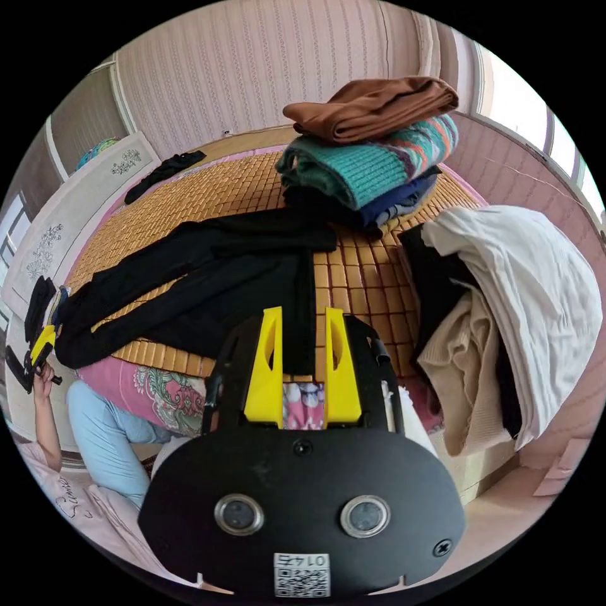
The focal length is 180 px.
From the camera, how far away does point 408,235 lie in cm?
19.1

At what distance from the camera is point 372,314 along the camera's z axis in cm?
20.8

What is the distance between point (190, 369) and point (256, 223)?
0.863 ft

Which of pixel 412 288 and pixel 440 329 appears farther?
pixel 412 288

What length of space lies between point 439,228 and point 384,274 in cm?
10.4

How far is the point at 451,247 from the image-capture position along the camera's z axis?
0.12 m

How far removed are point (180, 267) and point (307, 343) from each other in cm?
25.6

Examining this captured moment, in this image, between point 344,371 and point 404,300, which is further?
point 404,300

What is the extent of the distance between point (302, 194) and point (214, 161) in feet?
2.37

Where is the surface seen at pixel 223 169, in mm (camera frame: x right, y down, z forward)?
(-308, -540, 514)

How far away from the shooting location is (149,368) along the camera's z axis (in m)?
0.20

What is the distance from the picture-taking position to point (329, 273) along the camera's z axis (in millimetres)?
241

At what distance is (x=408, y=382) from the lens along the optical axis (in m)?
0.17

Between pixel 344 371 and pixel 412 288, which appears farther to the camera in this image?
pixel 412 288

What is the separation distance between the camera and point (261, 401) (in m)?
0.06

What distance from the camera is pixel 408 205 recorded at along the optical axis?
0.26 meters

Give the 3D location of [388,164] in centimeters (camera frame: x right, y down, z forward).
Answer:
(10.9, -18.6, 16.6)

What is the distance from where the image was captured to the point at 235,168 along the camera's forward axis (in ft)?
1.63

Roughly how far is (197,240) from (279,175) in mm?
305

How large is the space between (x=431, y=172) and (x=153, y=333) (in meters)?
0.58

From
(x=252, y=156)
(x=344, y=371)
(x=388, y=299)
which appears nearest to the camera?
(x=344, y=371)

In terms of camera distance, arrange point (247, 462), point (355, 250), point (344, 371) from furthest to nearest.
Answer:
point (355, 250), point (344, 371), point (247, 462)

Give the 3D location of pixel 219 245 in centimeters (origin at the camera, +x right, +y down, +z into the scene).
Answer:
(-14.5, -11.0, 27.3)
